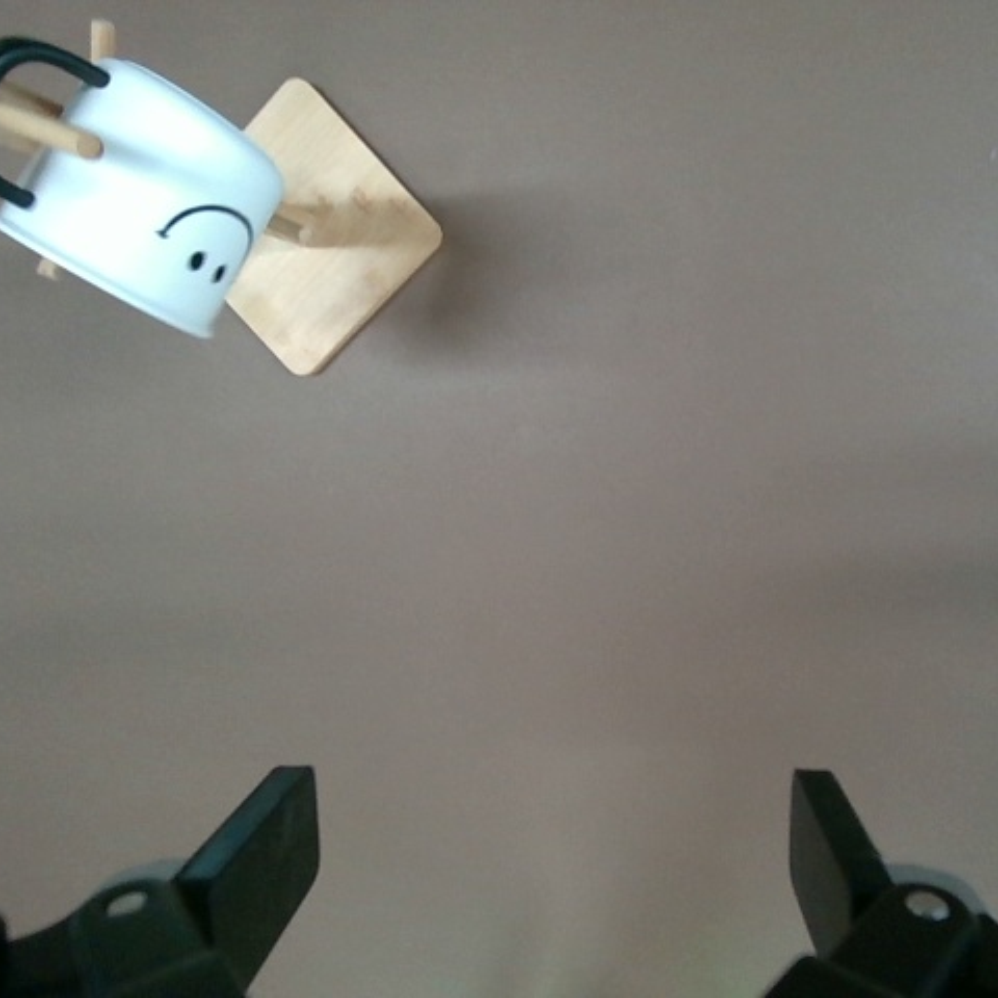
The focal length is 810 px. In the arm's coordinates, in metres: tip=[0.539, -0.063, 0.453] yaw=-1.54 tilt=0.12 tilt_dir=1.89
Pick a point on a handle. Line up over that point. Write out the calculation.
Handle: pixel (1, 57)
Spot straight below the gripper: (659, 515)
Error right in the image ≈ -0.226 m
Error up in the image ≈ 0.217 m
Image right, in the arm's axes = (cos(yaw), sin(yaw)) = (cos(-1.54), sin(-1.54)) = (0.031, -1.000)
Image up, in the arm's axes = (-sin(yaw), cos(yaw)) = (1.000, 0.031)
Move = error right × image right + error up × image up = -0.226 × (0.031, -1.000) + 0.217 × (1.000, 0.031) = (0.210, 0.233) m
Target = tip + move = (0.539, -0.063) + (0.210, 0.233) = (0.749, 0.170) m
Distance to move = √(0.210² + 0.233²) = 0.314 m
Lined up to begin with (within 0.02 m)? 0.314 ≥ 0.02, so no
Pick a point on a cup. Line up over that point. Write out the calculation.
Cup: pixel (156, 219)
Spot straight below the gripper: (659, 515)
Error right in the image ≈ -0.191 m
Error up in the image ≈ 0.164 m
Image right, in the arm's axes = (cos(yaw), sin(yaw)) = (cos(-1.54), sin(-1.54)) = (0.031, -1.000)
Image up, in the arm's axes = (-sin(yaw), cos(yaw)) = (1.000, 0.031)
Move = error right × image right + error up × image up = -0.191 × (0.031, -1.000) + 0.164 × (1.000, 0.031) = (0.158, 0.196) m
Target = tip + move = (0.539, -0.063) + (0.158, 0.196) = (0.697, 0.133) m
Distance to move = √(0.158² + 0.196²) = 0.252 m
Lined up to begin with (within 0.02 m)? 0.252 ≥ 0.02, so no
